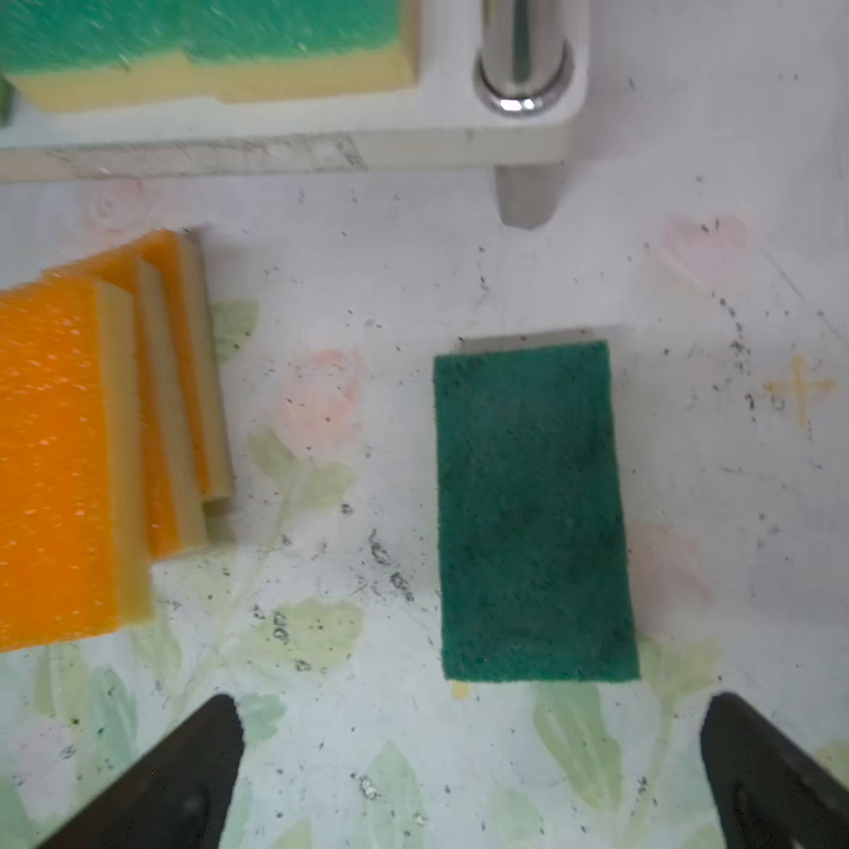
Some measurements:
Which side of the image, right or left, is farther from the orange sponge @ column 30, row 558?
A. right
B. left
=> A
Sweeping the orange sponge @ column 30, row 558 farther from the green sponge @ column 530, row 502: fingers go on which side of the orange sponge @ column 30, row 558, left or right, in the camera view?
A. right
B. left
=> A
